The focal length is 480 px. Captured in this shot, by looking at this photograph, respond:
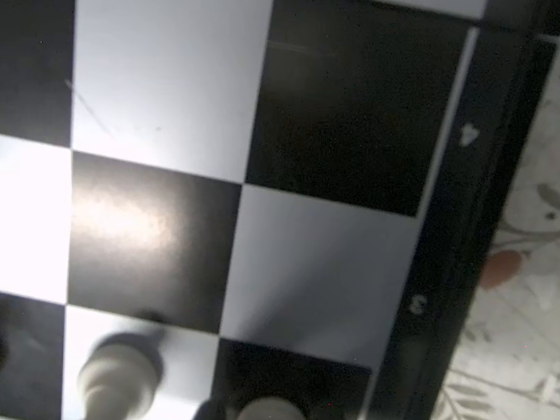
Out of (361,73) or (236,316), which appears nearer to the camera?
(361,73)

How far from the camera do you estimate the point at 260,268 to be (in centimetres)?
9.4

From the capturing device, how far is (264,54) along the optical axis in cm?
7.8

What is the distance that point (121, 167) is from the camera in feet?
0.285

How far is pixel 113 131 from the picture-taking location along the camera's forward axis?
0.276 ft

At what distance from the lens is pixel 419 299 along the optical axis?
0.310ft

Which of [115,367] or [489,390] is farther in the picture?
[489,390]

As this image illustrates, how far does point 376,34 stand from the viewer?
0.076m

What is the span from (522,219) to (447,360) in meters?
0.032

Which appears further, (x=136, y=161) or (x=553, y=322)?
(x=553, y=322)

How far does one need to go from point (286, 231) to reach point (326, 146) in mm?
17

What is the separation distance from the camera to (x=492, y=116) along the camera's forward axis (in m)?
0.080

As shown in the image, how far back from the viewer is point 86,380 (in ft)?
0.324

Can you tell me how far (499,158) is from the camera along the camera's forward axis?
0.271 feet

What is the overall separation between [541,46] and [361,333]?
5.8cm

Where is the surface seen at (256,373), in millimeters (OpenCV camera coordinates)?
(-5, 31, 104)

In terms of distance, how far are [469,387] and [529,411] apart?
0.016 m

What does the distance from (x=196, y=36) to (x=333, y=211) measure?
0.038 m

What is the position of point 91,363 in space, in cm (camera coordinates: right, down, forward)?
(-3.8, 2.8, 9.9)

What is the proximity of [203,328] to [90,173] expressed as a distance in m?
0.036

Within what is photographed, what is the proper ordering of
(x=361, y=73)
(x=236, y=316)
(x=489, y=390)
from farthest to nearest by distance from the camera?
(x=489, y=390), (x=236, y=316), (x=361, y=73)

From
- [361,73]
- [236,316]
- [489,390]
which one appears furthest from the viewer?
[489,390]

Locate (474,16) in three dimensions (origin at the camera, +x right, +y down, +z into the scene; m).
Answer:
(0.031, -0.029, 0.074)
